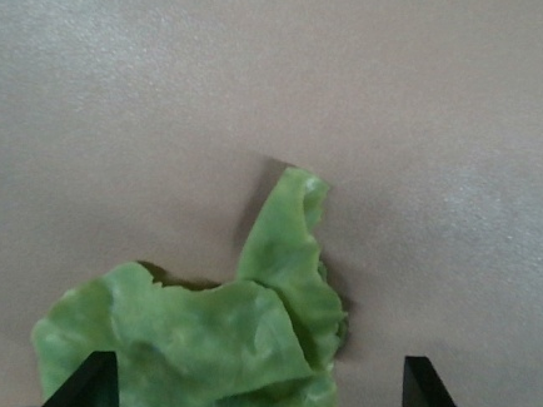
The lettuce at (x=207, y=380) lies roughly 0.7 inches from the fingertips.
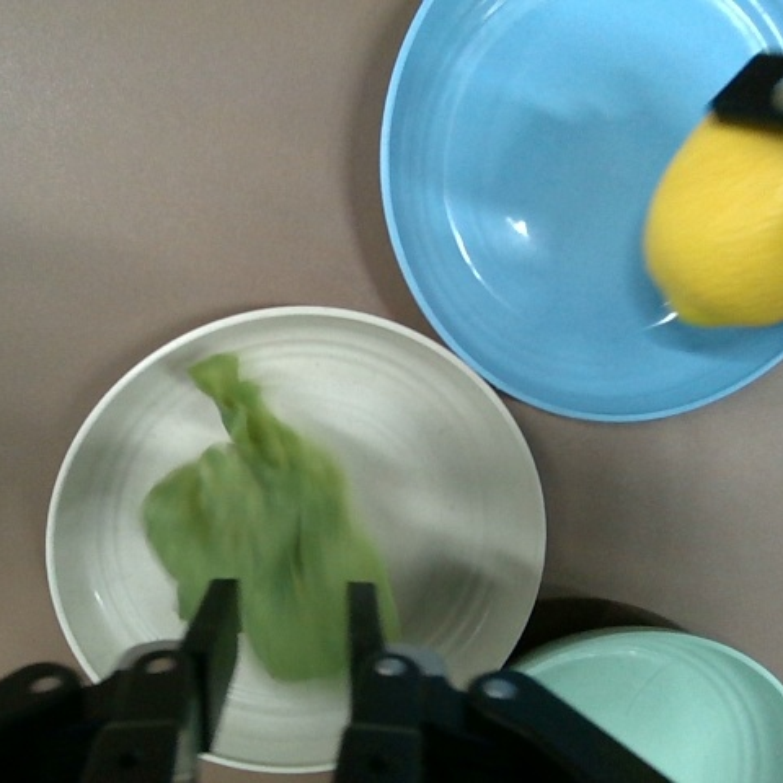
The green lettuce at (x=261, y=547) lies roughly 2.9 inches from the fingertips.
